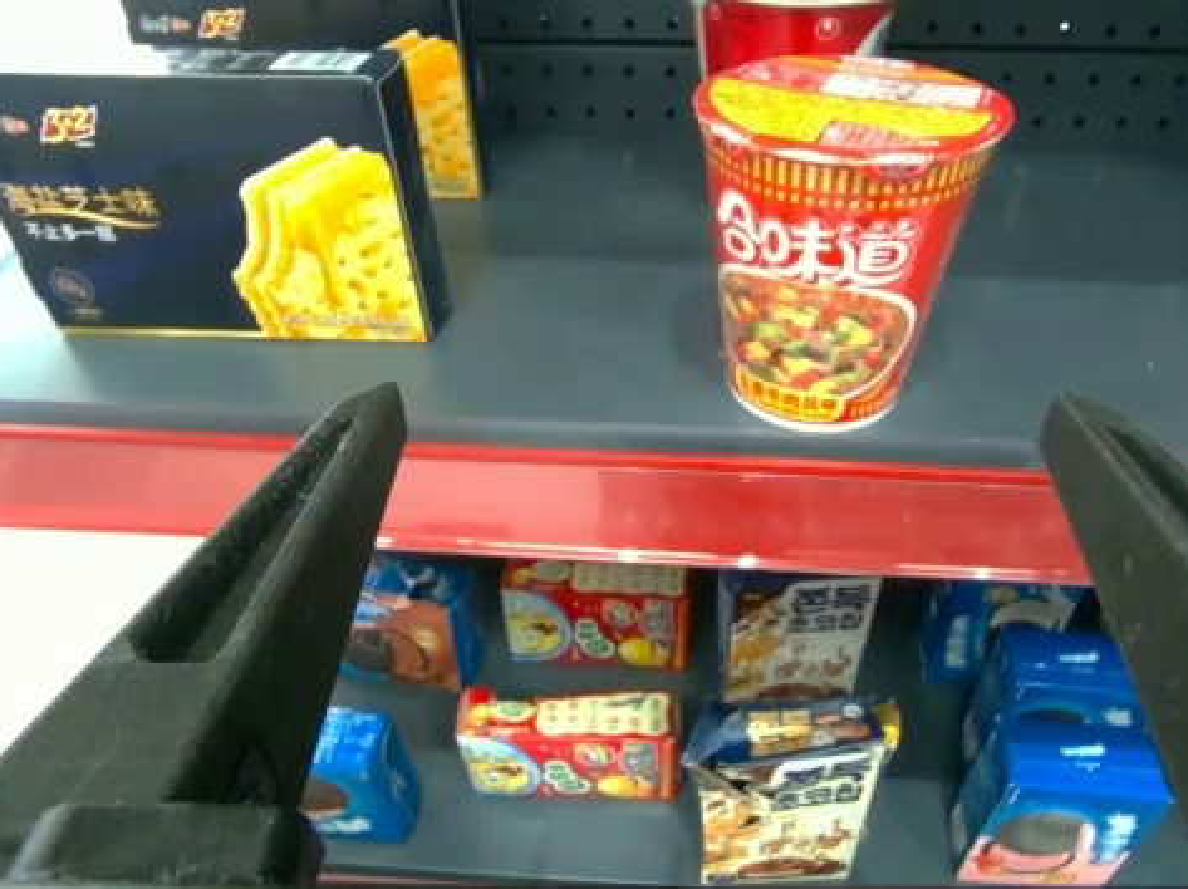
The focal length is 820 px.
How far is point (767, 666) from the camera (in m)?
0.611
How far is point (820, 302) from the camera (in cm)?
25.4
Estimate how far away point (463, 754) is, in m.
0.604
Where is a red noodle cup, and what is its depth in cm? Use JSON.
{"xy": [850, 139], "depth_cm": 22.7}
